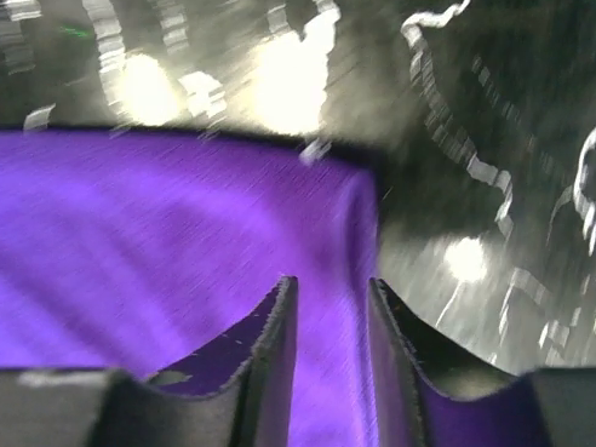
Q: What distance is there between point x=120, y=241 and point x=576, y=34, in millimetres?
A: 175 mm
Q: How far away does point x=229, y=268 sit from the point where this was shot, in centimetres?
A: 18.3 cm
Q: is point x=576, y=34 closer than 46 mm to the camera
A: no
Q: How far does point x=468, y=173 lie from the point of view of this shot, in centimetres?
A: 13.9 cm
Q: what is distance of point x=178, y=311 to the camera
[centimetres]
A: 20.6 cm
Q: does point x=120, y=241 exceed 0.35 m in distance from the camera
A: no
